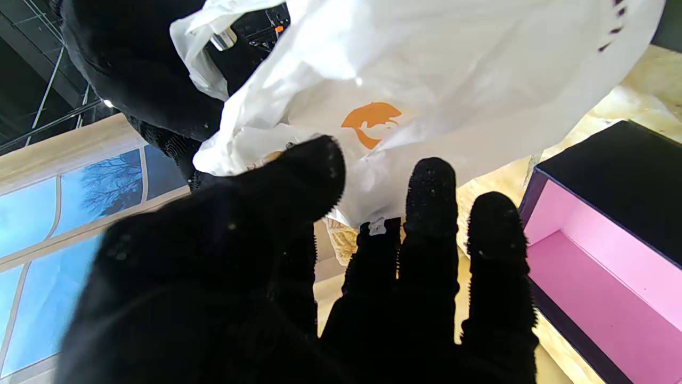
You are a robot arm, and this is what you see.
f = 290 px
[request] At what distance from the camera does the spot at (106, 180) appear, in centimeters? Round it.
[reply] 80 cm.
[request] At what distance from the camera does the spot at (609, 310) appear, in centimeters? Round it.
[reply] 23 cm.
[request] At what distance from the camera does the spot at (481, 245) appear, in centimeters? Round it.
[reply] 11 cm.
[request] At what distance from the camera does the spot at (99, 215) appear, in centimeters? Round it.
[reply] 71 cm.
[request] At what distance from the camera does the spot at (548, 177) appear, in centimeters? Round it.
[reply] 17 cm.
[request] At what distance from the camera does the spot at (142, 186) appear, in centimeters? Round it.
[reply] 75 cm.
